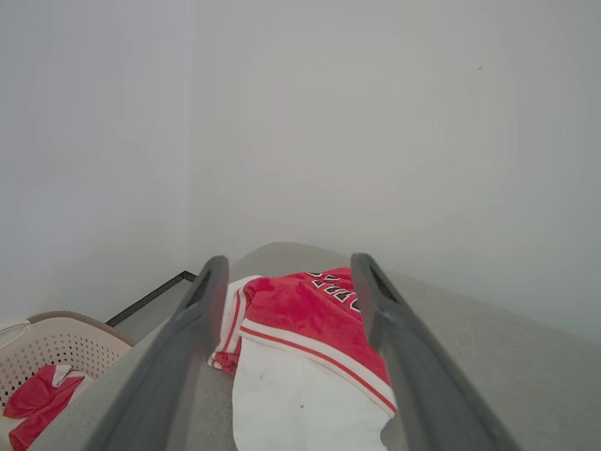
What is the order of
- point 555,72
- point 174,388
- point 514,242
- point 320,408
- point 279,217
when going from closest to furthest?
point 174,388
point 320,408
point 555,72
point 514,242
point 279,217

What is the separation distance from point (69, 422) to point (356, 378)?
9.54 inches

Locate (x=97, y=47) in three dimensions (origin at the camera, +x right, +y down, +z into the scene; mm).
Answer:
(-367, -322, 529)

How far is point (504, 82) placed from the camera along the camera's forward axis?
505 millimetres

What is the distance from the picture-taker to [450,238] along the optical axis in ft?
2.038

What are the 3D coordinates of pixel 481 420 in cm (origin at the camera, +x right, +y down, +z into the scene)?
(3.2, 3.4, 5.5)

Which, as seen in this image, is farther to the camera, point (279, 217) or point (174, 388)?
point (279, 217)

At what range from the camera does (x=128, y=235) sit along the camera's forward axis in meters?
0.737

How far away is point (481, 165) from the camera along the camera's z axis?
559 mm

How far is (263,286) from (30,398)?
1.940 feet

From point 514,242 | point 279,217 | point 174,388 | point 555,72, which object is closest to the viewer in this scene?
point 174,388

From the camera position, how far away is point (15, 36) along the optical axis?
0.416 meters

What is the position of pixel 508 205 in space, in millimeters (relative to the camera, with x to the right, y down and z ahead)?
(378, -37, 564)

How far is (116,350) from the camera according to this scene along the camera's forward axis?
0.596m

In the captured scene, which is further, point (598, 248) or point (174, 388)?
point (598, 248)

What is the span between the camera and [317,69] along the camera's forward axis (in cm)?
61.1

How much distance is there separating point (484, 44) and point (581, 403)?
0.517 meters

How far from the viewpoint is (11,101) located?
441 millimetres

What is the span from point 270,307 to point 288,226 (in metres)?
0.497

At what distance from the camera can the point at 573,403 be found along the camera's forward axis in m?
0.318

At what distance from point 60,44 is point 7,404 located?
2.085ft

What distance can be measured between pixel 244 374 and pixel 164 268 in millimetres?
724
